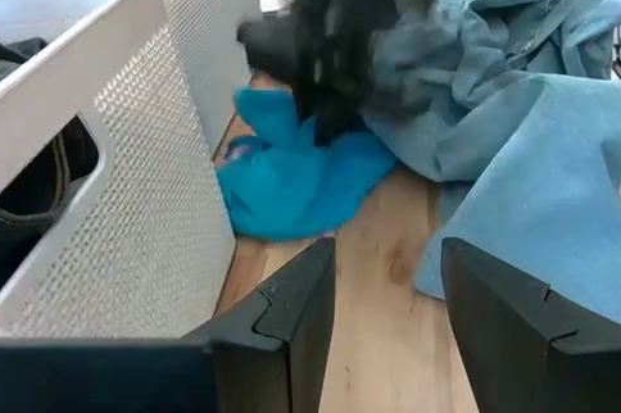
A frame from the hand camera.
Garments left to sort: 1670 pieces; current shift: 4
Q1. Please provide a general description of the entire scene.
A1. A white perforated basket holding dark fabric stands on the left of a wooden surface. A bright teal cloth and light blue fabric lie beside it, with a blurred black object above the teal cloth. The dark jaws of a gripper are visible in the foreground.

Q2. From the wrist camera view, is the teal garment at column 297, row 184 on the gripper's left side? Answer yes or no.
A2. yes

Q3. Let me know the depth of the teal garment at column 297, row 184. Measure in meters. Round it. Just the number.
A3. 0.38

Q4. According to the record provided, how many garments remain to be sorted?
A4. 1670 pieces

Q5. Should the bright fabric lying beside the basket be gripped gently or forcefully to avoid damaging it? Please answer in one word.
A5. Gently

